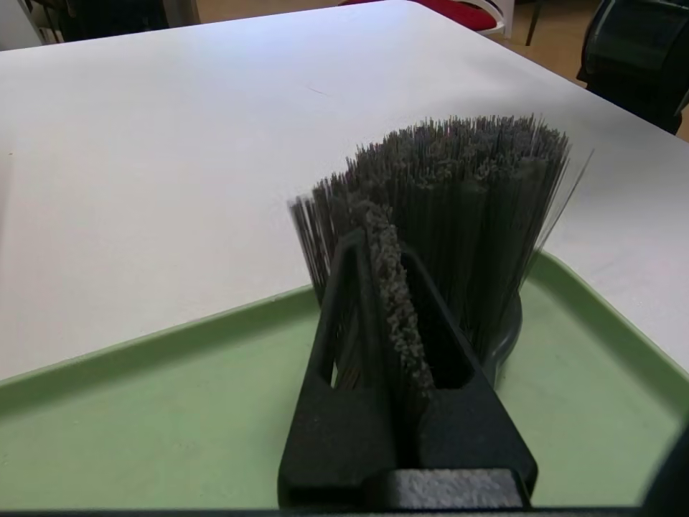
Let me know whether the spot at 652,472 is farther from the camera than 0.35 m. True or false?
False

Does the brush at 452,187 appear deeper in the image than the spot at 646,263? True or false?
False

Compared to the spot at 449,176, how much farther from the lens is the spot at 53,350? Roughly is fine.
Around 0.08 m

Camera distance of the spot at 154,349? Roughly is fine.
Around 0.17 m

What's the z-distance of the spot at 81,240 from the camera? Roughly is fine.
Around 0.23 m

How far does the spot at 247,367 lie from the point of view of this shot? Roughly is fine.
Around 0.17 m

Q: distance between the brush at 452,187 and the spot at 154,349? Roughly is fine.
Around 0.13 m

